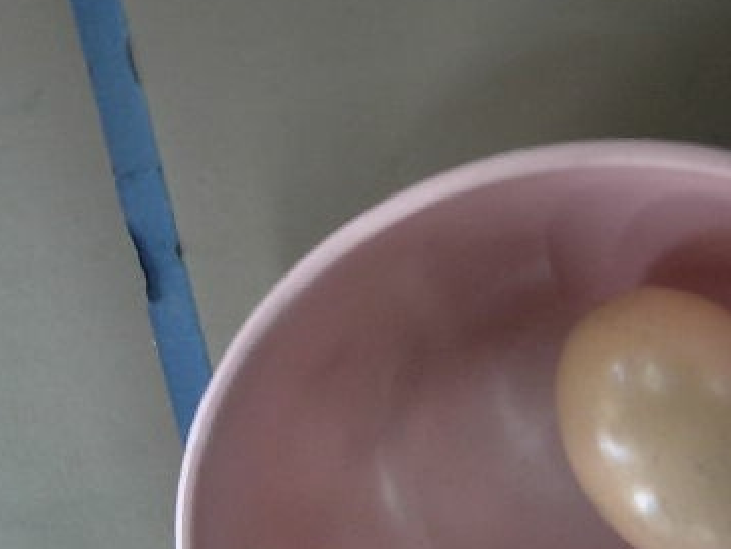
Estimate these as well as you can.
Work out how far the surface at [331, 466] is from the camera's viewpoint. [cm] Approximately 18.2cm.
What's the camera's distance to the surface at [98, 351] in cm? Approximately 20.8cm.
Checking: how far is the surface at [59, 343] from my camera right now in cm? Approximately 20.9cm.
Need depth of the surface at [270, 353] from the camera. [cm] Approximately 14.7cm.
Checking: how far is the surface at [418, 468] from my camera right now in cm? Approximately 19.4cm.
